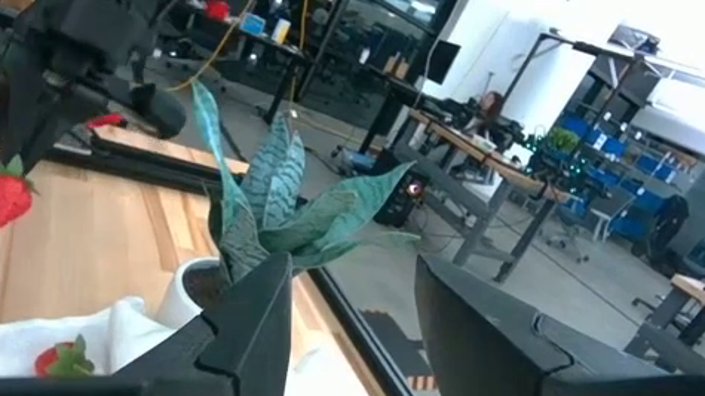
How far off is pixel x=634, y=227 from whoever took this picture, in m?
5.089 meters
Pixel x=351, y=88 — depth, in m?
4.677 meters
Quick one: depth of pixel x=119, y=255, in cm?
48.5 centimeters
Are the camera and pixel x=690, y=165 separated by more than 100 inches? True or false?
True
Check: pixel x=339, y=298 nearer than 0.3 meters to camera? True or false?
False
